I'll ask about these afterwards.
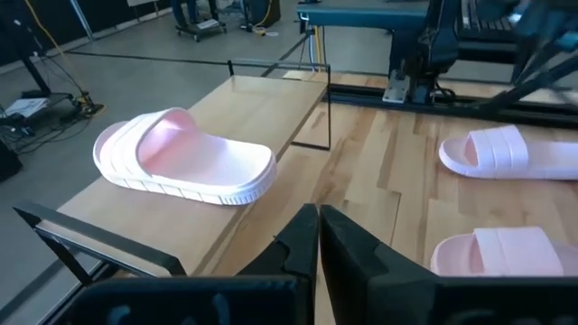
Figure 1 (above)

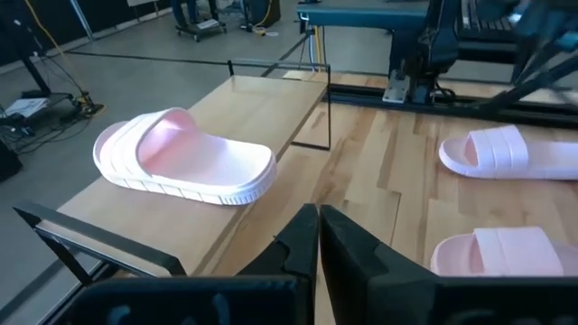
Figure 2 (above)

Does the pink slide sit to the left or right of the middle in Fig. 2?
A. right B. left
B.
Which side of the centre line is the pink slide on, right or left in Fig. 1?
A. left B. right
A.
